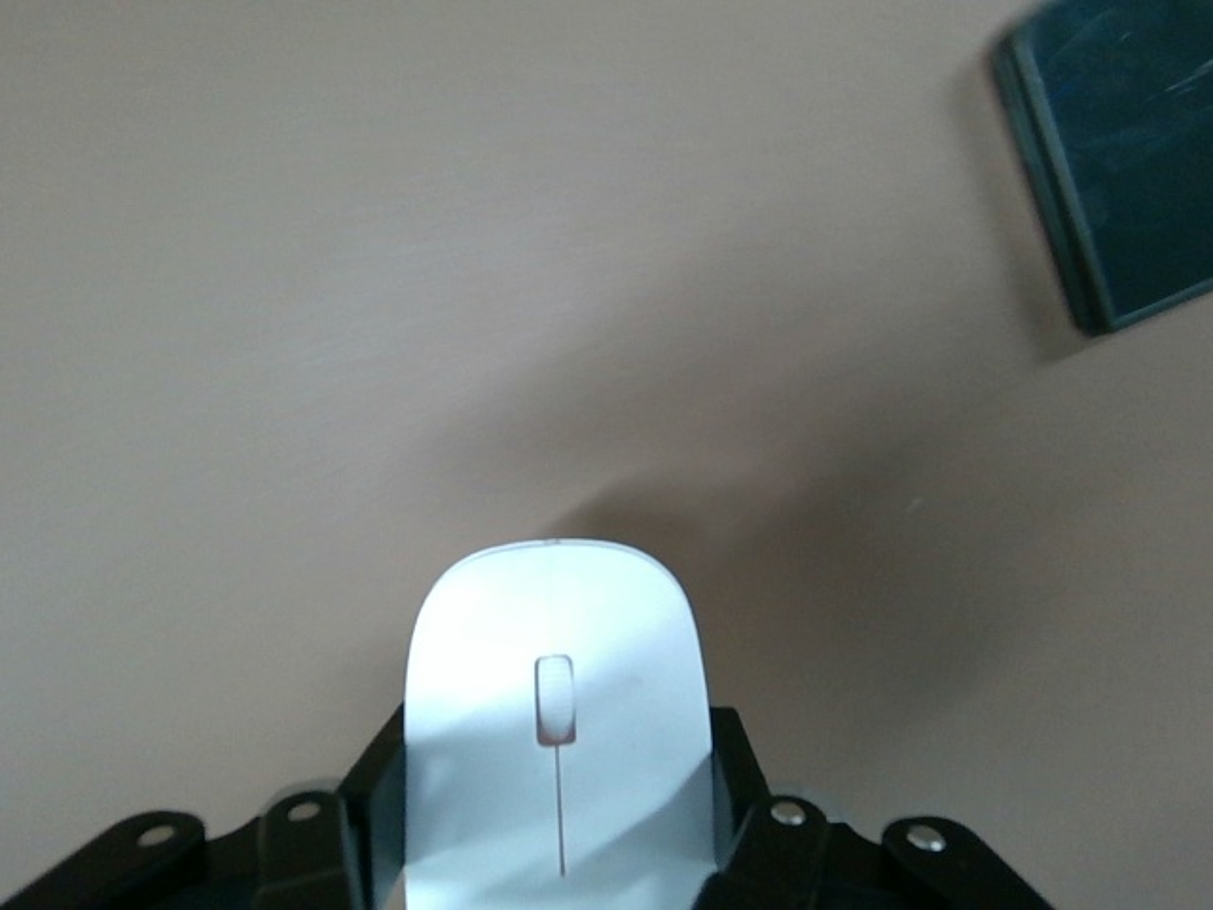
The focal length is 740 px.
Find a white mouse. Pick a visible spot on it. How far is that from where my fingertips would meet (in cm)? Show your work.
Where the fingertips would meet: pixel (566, 741), depth ≈ 16.4 cm
White mouse: pixel (558, 734), depth ≈ 13.5 cm
Forward = object depth − fingertip depth = 13.5 − 16.4 = -2.9 cm
Right of the fingertips ≈ 0.0 cm
Down from the fingertips ≈ -1.2 cm
Straight-line distance = √(forward² + right² + down²) = √((-2.9)² + 0.0² + (-1.2)²) = 3.1 cm
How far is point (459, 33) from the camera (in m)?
0.192
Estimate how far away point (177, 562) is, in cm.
21.3
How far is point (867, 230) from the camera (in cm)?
20.1
